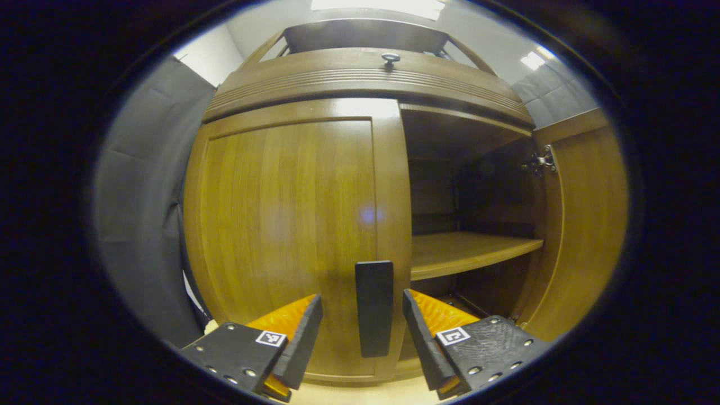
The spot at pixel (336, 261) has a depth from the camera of 16.2 cm.
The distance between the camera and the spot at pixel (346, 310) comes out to 15.7 cm.
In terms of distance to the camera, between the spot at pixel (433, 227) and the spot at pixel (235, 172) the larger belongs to the spot at pixel (433, 227).
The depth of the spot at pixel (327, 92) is 18.2 cm.
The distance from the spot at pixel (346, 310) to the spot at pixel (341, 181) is 15.1 cm.
